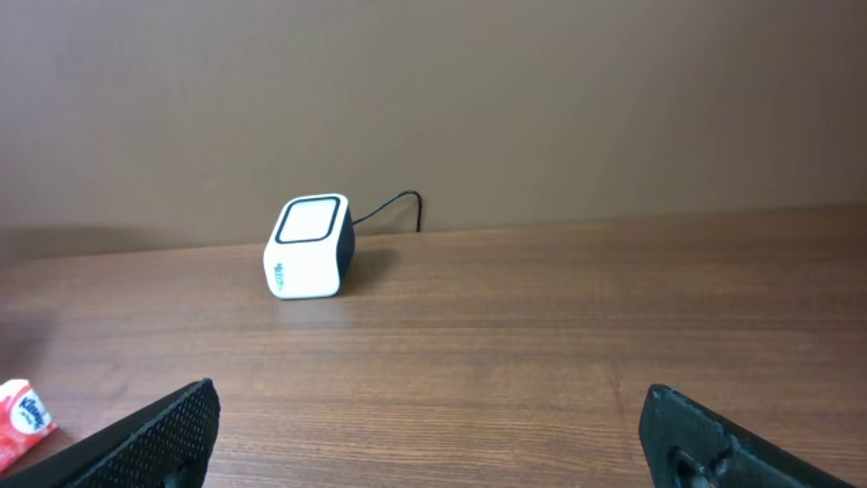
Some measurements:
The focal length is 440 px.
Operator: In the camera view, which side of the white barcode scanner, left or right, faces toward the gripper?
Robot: right
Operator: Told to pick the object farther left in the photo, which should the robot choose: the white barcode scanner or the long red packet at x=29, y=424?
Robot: the long red packet
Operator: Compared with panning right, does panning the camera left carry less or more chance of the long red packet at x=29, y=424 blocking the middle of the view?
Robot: more
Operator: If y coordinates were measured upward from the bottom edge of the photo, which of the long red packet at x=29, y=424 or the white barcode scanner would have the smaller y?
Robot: the long red packet
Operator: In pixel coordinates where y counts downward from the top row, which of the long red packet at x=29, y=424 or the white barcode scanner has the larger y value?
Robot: the long red packet
